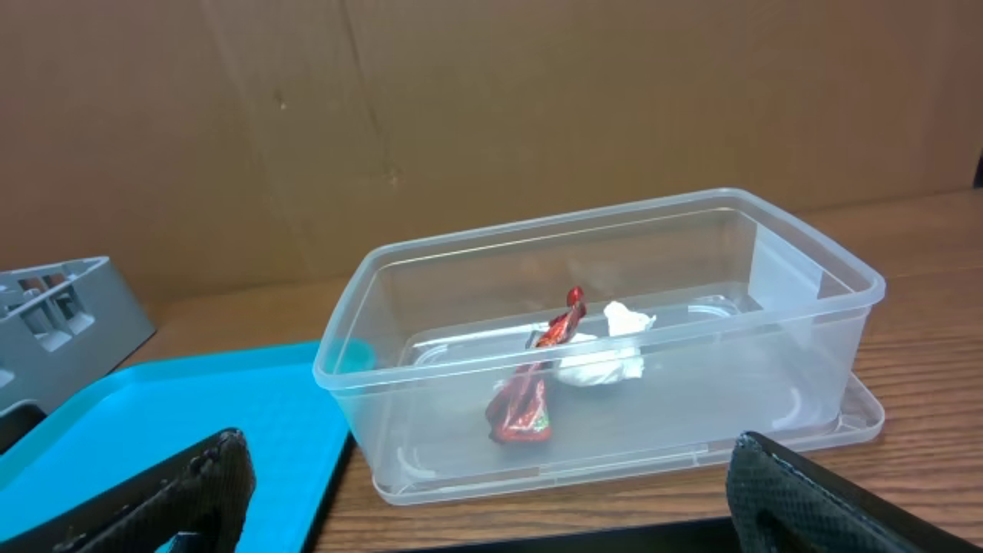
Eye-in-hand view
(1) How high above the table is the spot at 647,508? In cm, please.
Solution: 0.0 centimetres
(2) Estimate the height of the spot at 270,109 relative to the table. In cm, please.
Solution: 22.0 centimetres
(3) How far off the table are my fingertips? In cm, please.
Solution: 18.2 centimetres
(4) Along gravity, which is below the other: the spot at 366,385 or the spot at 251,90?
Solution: the spot at 366,385
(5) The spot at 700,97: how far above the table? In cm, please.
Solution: 14.9 centimetres
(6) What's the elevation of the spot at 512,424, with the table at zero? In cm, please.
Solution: 5.4 centimetres
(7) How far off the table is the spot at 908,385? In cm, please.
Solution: 0.0 centimetres
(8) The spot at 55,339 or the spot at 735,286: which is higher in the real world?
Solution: the spot at 55,339
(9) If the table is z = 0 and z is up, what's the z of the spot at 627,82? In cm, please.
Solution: 17.8 centimetres
